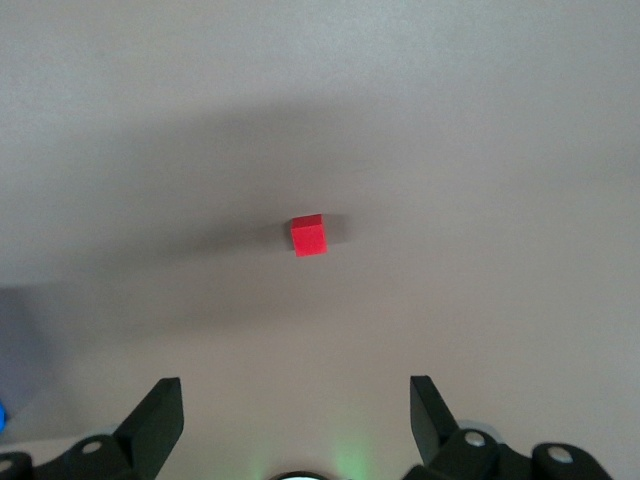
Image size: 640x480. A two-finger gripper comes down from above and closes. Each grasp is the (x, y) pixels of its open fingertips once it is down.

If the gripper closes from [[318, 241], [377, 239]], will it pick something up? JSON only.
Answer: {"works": false, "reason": "finger_hits_object"}

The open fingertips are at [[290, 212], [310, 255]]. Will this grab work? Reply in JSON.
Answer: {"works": true}

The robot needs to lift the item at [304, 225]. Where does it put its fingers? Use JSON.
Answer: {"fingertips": [[285, 235], [333, 228]]}

